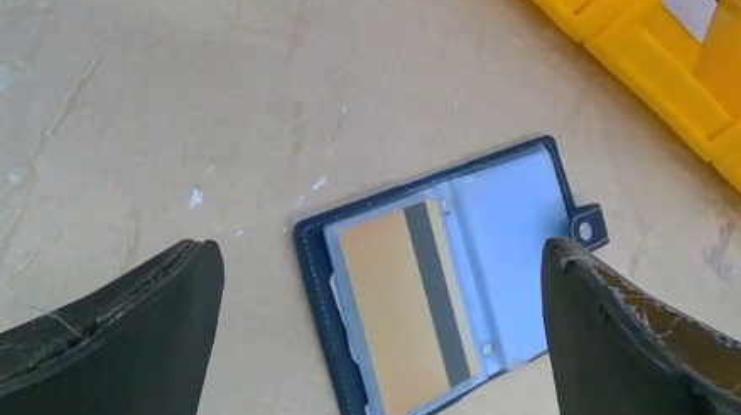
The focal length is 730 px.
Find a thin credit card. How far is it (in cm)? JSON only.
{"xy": [402, 275], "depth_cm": 32.3}
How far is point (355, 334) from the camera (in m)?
0.307
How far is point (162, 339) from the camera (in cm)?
11.3
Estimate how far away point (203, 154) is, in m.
0.289
